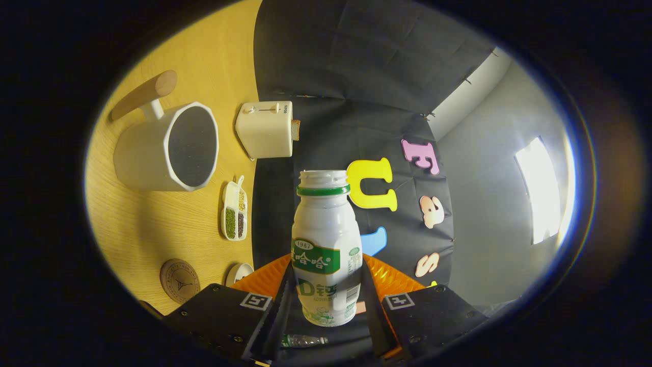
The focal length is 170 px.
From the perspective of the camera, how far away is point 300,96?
0.73 metres

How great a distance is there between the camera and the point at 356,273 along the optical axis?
0.11 meters

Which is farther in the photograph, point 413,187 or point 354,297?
point 413,187

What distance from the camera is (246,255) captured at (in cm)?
40.5

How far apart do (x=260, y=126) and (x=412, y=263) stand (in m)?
0.96

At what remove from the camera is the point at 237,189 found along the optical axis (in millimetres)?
386

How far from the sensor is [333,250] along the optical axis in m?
0.10

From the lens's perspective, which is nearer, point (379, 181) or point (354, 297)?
point (354, 297)

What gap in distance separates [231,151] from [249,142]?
6.2 cm

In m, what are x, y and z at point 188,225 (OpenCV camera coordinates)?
(-0.214, 0.061, 0.180)

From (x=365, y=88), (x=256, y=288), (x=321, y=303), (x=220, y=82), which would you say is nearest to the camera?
(x=256, y=288)

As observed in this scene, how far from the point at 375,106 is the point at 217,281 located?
108.2 cm

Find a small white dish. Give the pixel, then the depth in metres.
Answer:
[238, 273], 0.289 metres

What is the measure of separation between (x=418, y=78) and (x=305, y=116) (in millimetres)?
647

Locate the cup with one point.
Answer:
[165, 148]

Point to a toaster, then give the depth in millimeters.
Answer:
(266,129), 369 millimeters

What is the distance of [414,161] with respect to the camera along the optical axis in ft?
2.77

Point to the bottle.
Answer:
[326, 250]

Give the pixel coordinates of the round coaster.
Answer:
(180, 281)

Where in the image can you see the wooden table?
(153, 224)

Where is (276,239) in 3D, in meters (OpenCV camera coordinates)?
(-0.224, 0.243, 0.662)

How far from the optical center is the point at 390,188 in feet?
2.58

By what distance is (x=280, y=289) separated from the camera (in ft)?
0.27
